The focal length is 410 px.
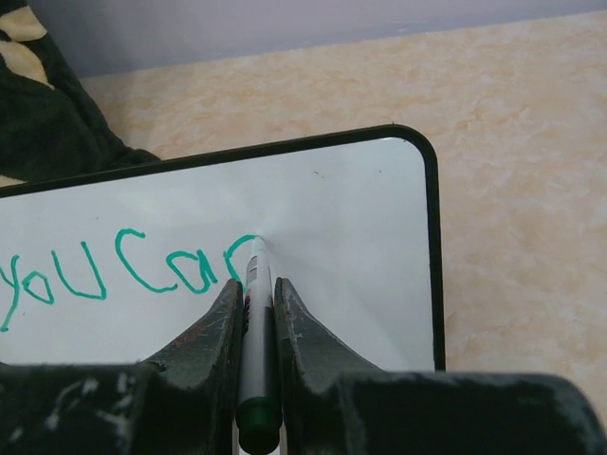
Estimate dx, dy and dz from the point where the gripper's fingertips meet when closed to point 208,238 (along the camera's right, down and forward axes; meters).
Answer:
(-0.035, -0.016, 0.064)

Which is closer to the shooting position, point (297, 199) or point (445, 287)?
point (297, 199)

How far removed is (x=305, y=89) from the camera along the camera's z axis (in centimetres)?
52.1

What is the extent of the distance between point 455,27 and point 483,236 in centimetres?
32.4

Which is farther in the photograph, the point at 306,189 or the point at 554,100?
the point at 554,100

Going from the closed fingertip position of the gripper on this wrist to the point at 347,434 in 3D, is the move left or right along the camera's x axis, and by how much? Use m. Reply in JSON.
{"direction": "right", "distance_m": 0.019}

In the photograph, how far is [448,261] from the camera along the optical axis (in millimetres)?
363

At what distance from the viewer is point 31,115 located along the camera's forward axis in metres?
0.393

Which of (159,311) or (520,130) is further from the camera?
(520,130)

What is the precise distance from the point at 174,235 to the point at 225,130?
0.312 meters

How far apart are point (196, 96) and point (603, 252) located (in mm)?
478

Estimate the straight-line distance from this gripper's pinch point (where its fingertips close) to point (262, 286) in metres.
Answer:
0.002

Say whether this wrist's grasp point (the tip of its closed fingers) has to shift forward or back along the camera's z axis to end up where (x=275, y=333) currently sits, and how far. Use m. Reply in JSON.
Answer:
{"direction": "back", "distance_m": 0.033}

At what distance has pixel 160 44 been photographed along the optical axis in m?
0.580

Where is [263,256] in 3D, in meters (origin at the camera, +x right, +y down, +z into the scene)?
(-0.019, 0.013, 0.190)

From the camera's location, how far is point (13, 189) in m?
0.210

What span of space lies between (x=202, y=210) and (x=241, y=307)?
0.344 ft

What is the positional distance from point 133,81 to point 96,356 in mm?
466

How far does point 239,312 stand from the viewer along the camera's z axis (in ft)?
0.358

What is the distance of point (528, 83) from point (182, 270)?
0.441m

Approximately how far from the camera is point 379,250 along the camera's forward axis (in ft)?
0.685

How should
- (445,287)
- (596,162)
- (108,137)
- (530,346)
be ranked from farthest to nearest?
(108,137) > (596,162) > (445,287) > (530,346)

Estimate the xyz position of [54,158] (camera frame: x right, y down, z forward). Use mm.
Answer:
(-259, -72, 406)

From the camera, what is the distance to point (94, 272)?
0.738ft

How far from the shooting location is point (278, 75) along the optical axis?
1.784 ft

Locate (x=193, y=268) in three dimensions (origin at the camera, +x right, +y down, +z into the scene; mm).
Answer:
(-60, 22, 219)

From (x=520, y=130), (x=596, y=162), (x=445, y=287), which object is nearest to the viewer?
(x=445, y=287)
